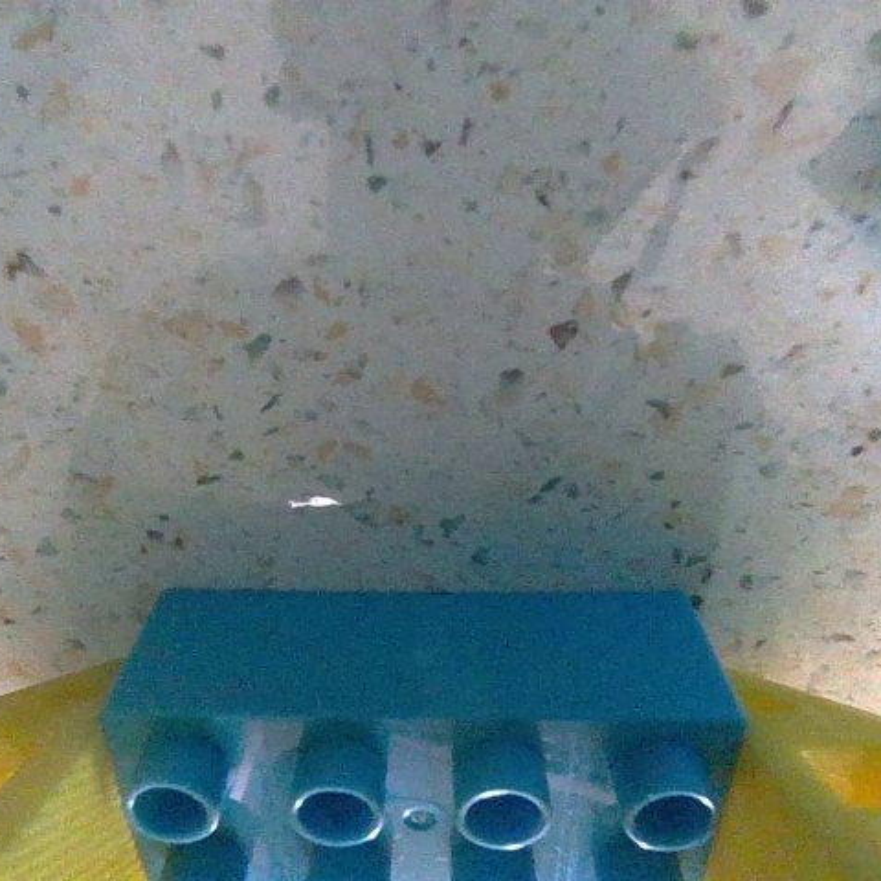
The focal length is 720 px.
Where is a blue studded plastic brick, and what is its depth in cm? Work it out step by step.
Pixel: (300, 735)
Endpoints: (107, 735), (742, 735)
Size in pixels = 742 - 107 = 635 px
Physical size ≈ 6.4 cm
Distance from the camera = focal length × physical size / size in pixels = 720 × 6.4 / 635 = 7.3 cm
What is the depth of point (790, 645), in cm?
8.8
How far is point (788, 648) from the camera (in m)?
0.088
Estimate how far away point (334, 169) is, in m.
0.064
